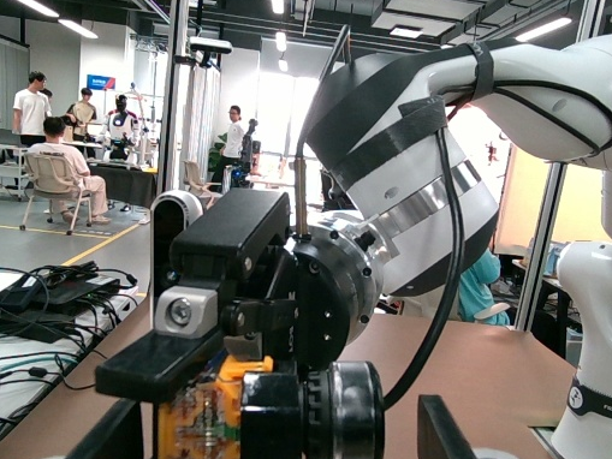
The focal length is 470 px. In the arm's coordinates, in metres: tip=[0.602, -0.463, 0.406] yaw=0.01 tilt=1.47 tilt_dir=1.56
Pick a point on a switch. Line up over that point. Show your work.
Switch: at (224, 429)
Spot straight below the gripper: (282, 406)
Offset right in the image ≈ -0.016 m
Offset up in the image ≈ -0.023 m
Image right, in the arm's axes = (cos(yaw), sin(yaw)) = (cos(0.01), sin(0.01)) = (1.000, 0.010)
Image up, in the arm's axes = (-sin(yaw), cos(yaw)) = (-0.010, 1.000)
Move = offset right · image right + offset up · image up = -0.016 · (1.000, 0.010) + (-0.023) · (-0.010, 1.000) = (-0.016, -0.023) m
Target = tip + move = (0.602, -0.463) + (-0.016, -0.023) = (0.586, -0.486) m
Distance to move = √((-0.016)² + (-0.023)²) = 0.028 m
Lined up to begin with (within 0.02 m)? 0.028 ≥ 0.02, so no
